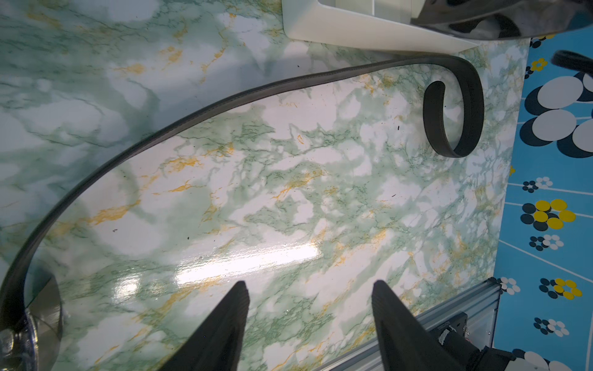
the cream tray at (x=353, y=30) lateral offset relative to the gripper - right 5.1 cm
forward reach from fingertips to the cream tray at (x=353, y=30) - 20.5 cm
